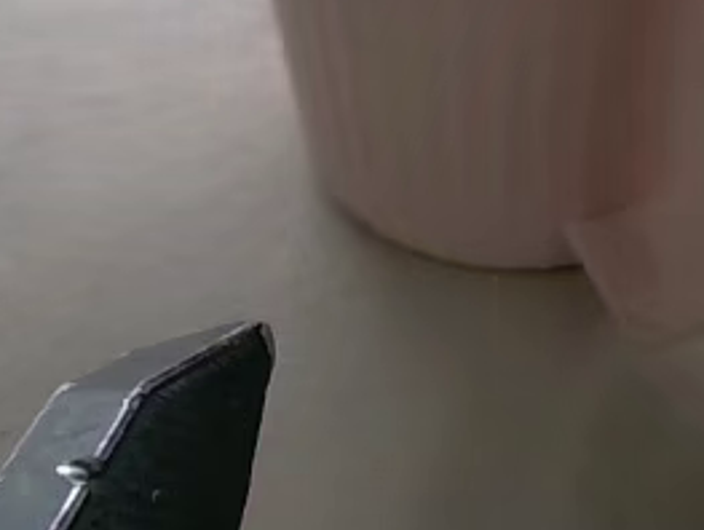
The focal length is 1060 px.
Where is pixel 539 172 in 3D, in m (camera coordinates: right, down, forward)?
(0.025, -0.013, 0.142)

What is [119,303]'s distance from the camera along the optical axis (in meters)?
0.166

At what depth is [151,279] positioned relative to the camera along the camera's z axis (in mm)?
168

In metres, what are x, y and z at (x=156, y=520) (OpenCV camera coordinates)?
(-0.014, 0.018, 0.079)

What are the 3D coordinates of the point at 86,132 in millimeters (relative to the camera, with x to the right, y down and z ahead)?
(-45, -23, 192)

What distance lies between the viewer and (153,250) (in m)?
0.172

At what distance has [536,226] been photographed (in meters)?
0.150

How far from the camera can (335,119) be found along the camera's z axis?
155mm

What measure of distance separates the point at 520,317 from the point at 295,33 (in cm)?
5.1

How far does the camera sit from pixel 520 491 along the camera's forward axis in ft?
0.443

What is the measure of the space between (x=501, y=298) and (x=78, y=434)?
3.53 inches

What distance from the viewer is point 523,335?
0.151 meters

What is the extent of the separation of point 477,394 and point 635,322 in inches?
0.95

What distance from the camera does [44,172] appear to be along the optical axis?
186 mm

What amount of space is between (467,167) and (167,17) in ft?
0.301

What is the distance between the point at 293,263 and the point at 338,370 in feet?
0.073

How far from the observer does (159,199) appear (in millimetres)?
180
